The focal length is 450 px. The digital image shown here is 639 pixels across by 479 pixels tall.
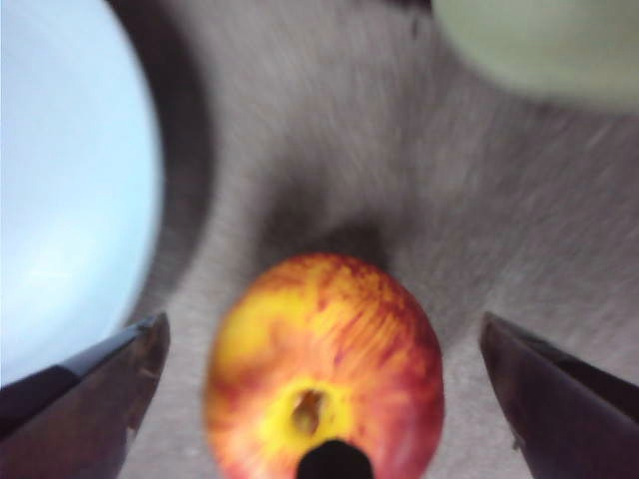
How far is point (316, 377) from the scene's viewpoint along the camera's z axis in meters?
0.109

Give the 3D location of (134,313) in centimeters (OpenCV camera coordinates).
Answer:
(-7.7, 3.0, 18.0)

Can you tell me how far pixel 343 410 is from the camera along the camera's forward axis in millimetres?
110

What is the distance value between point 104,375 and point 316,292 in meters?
0.051

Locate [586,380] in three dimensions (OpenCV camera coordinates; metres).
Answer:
(0.046, 0.025, 0.080)

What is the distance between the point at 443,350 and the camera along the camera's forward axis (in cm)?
17.8

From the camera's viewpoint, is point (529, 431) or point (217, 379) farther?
point (217, 379)

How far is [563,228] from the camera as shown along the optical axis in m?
0.176

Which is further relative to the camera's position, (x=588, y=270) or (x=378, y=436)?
(x=588, y=270)

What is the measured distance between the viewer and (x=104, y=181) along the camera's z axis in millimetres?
173

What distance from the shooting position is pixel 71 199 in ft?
0.570

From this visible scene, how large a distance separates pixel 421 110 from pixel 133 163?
0.357 ft

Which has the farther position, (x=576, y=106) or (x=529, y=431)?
(x=576, y=106)

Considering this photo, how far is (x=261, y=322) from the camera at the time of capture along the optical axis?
115mm

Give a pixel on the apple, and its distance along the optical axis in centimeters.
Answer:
(324, 364), 10.9 centimeters

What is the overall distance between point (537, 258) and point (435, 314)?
4.5 cm

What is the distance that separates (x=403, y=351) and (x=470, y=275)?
0.247 feet

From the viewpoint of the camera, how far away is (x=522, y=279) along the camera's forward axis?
17.7 centimetres
